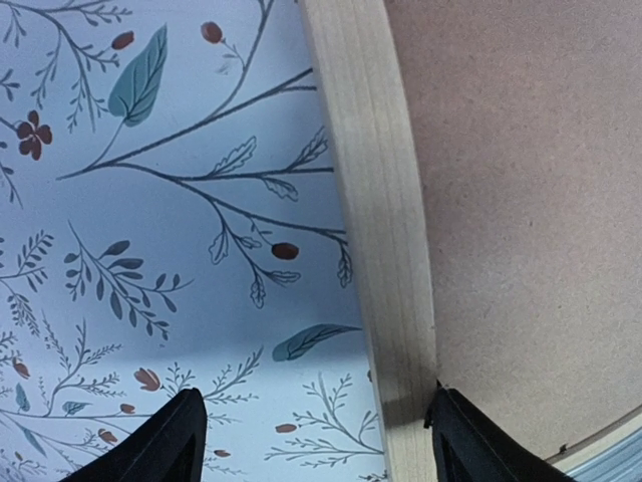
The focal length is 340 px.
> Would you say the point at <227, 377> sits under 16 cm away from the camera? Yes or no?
yes
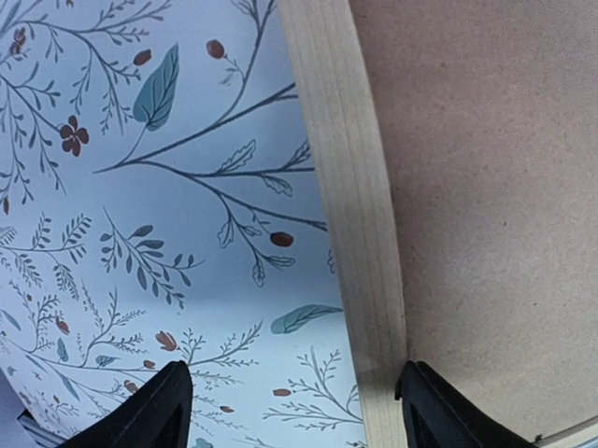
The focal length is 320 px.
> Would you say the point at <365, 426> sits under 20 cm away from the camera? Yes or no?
yes
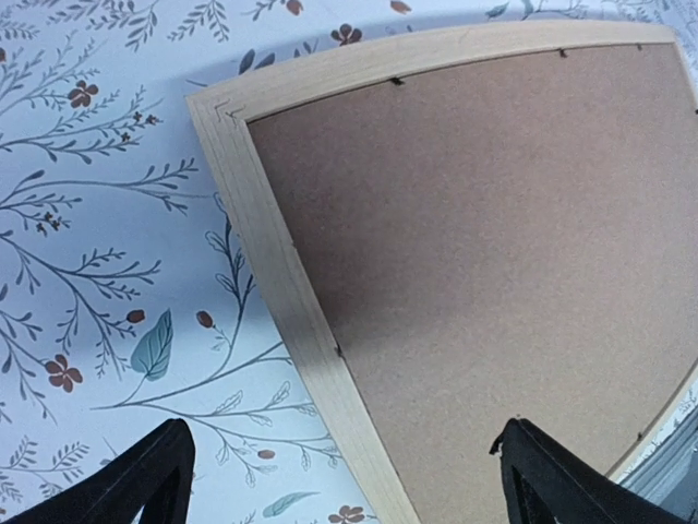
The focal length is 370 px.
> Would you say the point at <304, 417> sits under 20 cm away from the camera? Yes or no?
yes
